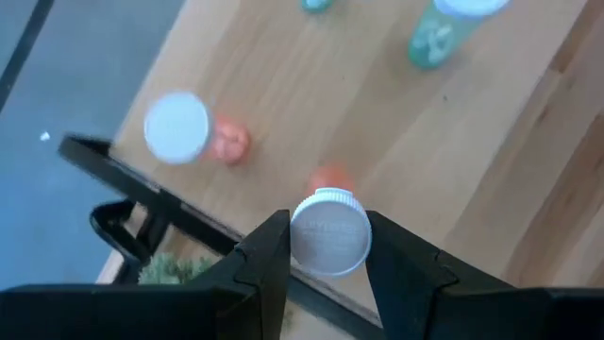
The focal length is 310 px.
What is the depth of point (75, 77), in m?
1.319
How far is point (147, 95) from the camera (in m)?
0.180
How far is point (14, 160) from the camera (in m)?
1.362
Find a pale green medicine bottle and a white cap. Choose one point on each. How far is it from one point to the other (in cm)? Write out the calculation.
Pale green medicine bottle: pixel (451, 19), depth ≈ 11.4 cm
White cap: pixel (179, 122), depth ≈ 11.4 cm
Offset in the image plane ≈ 10.9 cm
Depth offset = 11.4 - 11.4 = 0.0 cm
Straight-line distance = √(offset in the image plane² + depth offset²) = √(10.9² + 0.0²) = 10.9 cm
